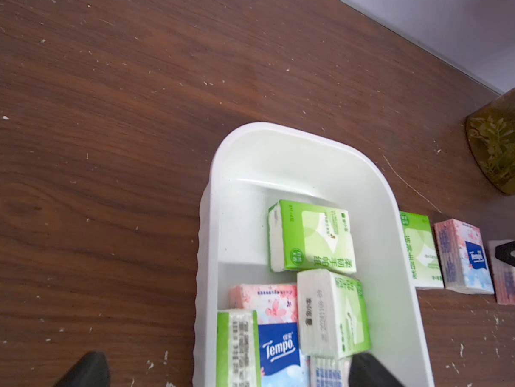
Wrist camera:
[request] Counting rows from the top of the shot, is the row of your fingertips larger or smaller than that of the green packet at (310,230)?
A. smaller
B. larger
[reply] B
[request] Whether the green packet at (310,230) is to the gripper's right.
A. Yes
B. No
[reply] A
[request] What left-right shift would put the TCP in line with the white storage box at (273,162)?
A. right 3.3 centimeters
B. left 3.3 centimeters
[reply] A
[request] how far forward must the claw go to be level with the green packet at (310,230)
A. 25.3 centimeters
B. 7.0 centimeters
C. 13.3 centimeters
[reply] C
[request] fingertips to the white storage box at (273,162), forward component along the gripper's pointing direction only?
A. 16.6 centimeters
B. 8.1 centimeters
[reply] A
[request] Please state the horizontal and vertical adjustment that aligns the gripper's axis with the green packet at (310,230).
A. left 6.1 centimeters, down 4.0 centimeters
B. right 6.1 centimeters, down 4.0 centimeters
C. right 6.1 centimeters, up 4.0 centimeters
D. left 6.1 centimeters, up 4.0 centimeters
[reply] B
